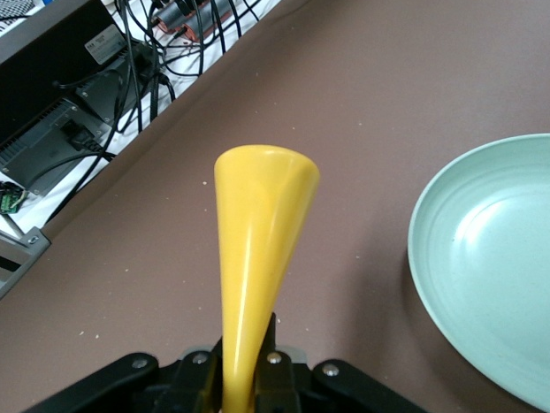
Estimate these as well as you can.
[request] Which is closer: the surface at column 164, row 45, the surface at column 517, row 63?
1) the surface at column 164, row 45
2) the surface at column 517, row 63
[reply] 2
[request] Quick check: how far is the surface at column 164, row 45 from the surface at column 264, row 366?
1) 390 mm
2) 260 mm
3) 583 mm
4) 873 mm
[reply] 3
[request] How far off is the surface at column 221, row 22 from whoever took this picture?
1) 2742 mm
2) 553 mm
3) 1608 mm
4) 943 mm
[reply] 2
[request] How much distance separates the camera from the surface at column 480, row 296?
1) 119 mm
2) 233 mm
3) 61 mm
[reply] 2
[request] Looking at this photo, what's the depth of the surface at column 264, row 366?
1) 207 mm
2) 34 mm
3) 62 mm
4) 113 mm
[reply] 4
